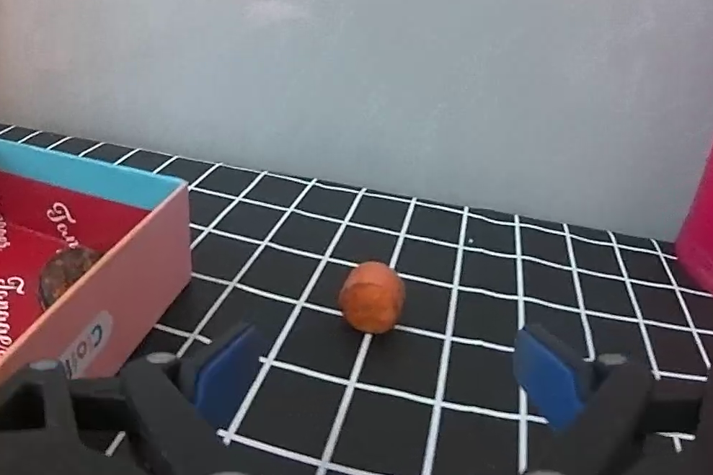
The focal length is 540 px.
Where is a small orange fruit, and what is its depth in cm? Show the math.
Location: (373, 296)
Opposite edges: (358, 331), (385, 264)
Apparent span = √((385 - 358)² + (331 - 264)²) = 72 px
Physical span ≈ 3.5 cm
Distance from the camera = focal length × physical span / apparent span = 540 × 3.5 / 72 = 26.2 cm
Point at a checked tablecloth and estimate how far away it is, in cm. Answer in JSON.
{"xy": [621, 314], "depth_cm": 30.4}
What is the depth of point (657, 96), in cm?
38.2
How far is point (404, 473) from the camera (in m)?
0.190
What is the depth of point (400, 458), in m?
0.197
